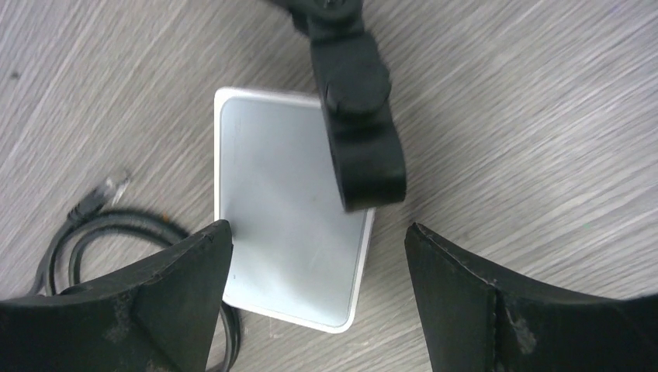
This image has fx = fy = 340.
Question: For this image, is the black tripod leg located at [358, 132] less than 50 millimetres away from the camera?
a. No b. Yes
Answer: a

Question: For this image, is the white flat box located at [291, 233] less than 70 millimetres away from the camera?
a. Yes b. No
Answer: b

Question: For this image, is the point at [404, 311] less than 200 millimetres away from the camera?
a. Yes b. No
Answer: a

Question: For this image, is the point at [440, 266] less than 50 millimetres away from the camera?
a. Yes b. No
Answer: b

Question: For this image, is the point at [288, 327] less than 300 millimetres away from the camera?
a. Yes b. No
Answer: a

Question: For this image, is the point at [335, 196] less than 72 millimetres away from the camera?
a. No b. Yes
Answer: a

